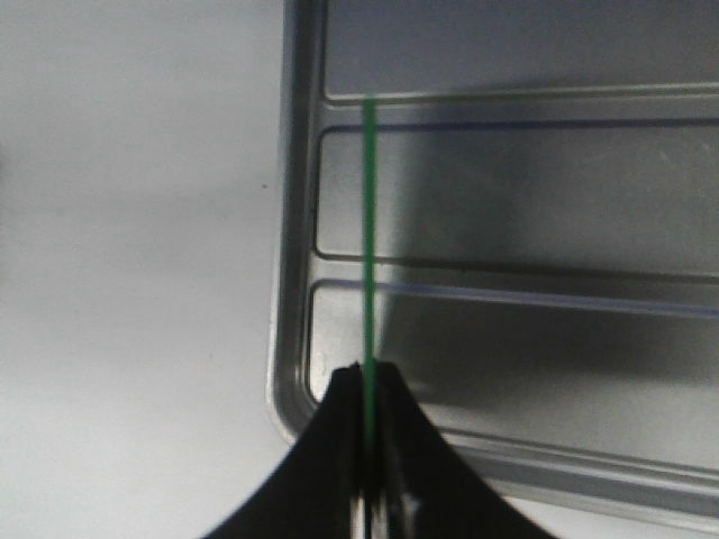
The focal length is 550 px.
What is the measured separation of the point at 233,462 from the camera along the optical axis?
0.572 ft

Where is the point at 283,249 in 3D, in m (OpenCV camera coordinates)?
(-0.021, -0.002, 0.162)

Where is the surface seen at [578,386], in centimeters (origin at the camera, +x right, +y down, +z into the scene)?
(5.6, 3.3, 14.1)

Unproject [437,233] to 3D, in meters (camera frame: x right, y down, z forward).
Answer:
(0.022, -0.006, 0.151)

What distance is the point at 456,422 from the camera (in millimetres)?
150

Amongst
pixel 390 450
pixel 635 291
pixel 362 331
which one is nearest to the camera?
pixel 390 450

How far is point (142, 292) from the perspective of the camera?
0.608 feet

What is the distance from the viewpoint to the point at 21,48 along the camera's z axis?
7.93 inches

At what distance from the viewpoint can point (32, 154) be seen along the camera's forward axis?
20.0 cm

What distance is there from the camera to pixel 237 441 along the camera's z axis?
0.17 m

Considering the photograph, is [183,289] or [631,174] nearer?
[631,174]

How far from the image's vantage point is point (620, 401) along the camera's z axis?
0.14 m

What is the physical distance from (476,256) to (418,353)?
0.102ft

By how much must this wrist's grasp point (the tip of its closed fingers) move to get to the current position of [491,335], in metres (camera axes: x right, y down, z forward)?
(0.033, -0.011, 0.031)

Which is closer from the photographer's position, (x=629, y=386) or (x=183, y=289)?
(x=629, y=386)

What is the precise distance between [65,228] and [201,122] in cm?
6.4

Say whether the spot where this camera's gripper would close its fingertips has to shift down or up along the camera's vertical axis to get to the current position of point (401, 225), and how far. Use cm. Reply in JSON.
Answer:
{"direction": "up", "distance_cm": 4.1}

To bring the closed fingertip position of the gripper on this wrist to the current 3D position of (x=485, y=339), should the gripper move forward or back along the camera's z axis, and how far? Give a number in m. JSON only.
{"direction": "forward", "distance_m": 0.031}

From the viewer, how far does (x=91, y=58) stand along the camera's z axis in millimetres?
192

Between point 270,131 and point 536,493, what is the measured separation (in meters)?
0.13

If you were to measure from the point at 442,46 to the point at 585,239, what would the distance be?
2.53 inches

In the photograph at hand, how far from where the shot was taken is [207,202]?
17.8cm

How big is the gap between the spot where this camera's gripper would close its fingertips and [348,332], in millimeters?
45

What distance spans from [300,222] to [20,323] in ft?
0.38

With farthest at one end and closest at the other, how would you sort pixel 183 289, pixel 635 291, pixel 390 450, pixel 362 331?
pixel 183 289 → pixel 362 331 → pixel 635 291 → pixel 390 450

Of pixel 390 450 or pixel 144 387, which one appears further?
pixel 144 387

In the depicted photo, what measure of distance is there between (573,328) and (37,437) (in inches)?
7.23
